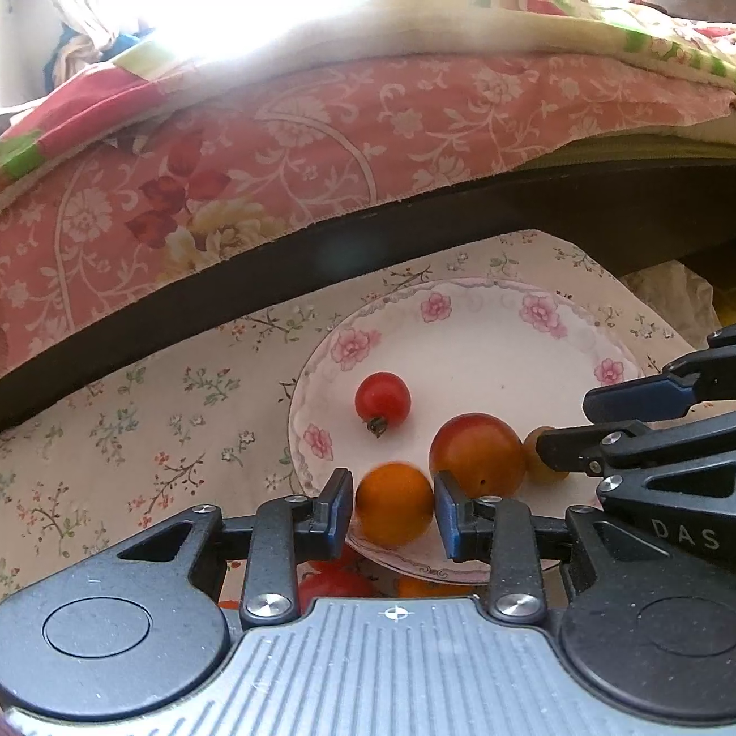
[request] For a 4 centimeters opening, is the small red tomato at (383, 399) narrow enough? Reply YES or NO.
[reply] YES.
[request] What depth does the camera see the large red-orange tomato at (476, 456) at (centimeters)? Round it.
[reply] The z-distance from the camera to the large red-orange tomato at (476, 456) is 17 centimeters.
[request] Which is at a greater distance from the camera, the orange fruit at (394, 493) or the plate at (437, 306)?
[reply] Depth comparison of the orange fruit at (394, 493) and the plate at (437, 306): the farther is the plate.
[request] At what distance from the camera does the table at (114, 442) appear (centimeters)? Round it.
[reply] From where the picture was taken, the table at (114, 442) is about 25 centimeters away.
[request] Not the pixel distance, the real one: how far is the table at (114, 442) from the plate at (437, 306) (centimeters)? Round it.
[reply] A string stretched from the table at (114, 442) to the plate at (437, 306) would measure 24 centimeters.
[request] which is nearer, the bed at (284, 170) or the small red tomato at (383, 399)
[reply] Checking the bed at (284, 170) against the small red tomato at (383, 399), the one with less depth is the small red tomato.
